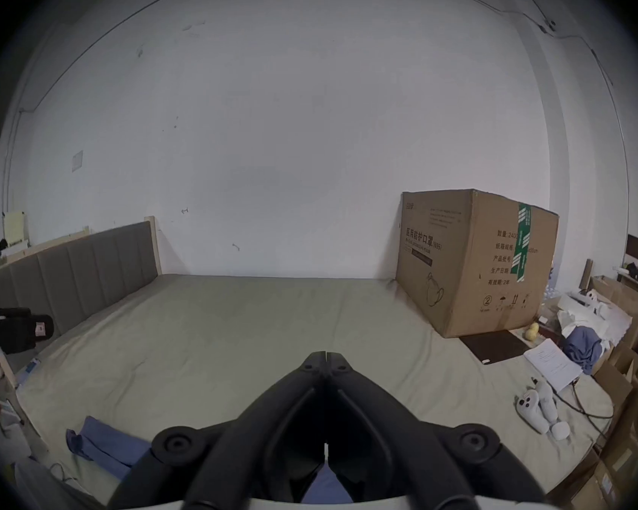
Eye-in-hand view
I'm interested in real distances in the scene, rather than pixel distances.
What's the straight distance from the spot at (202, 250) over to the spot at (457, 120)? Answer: 174.3 cm
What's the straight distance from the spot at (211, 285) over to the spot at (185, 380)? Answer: 68.0 cm
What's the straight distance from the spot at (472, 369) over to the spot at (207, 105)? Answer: 172.2 cm
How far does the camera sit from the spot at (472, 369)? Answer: 45.1 cm
